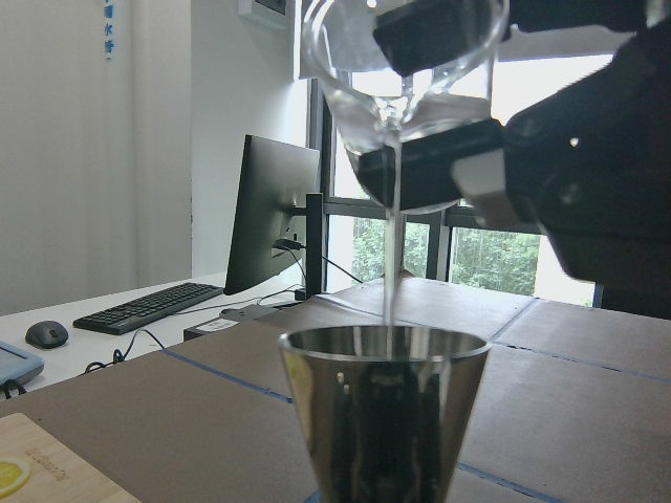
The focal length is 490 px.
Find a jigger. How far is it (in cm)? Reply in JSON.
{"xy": [396, 423], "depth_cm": 20.0}
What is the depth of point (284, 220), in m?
1.16
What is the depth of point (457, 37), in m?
0.15
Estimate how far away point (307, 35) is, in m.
0.17
